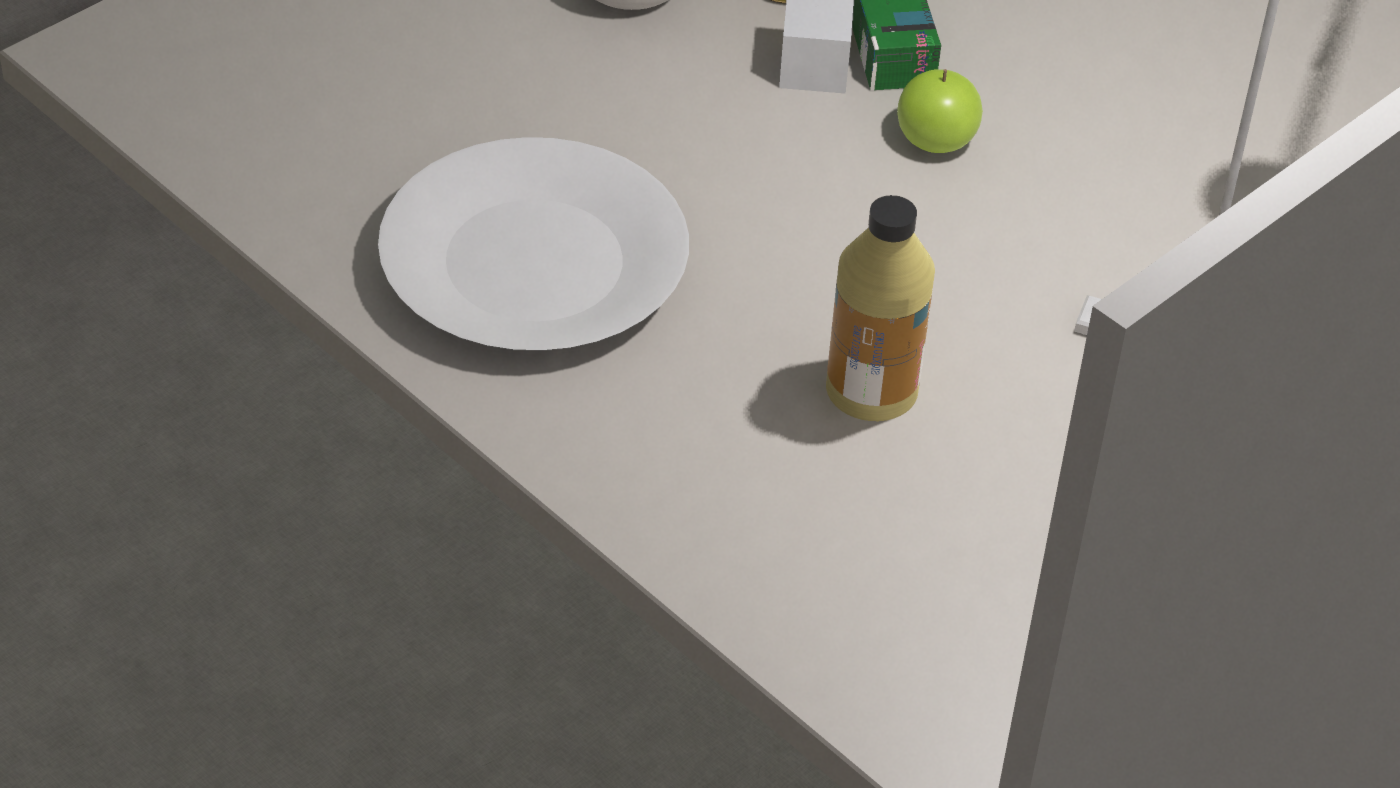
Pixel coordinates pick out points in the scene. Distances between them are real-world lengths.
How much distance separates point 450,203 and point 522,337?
148 mm

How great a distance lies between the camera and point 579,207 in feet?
6.664

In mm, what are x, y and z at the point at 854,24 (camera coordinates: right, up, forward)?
(118, 282, 2179)

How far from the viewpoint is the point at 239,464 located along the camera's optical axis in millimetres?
3010

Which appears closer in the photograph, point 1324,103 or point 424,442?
point 1324,103

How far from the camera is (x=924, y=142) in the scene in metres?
2.068

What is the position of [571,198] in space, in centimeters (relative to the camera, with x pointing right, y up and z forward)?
(-9.1, 13.9, 203.5)

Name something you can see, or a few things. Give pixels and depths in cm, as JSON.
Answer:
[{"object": "plate", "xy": [533, 243], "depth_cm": 200.4}, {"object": "block", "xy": [816, 45], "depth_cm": 210.6}]

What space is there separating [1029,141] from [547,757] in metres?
0.933

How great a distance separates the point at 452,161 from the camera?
2034 millimetres

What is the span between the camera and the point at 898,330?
6.049ft

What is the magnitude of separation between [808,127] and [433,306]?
0.340 meters

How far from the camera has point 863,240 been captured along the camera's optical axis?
1825mm

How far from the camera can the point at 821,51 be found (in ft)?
6.920

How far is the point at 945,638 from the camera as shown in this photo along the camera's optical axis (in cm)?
177.7

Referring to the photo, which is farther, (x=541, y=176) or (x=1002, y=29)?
(x=1002, y=29)

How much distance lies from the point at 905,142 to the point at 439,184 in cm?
34.6

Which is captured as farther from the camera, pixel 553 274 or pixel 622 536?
pixel 553 274
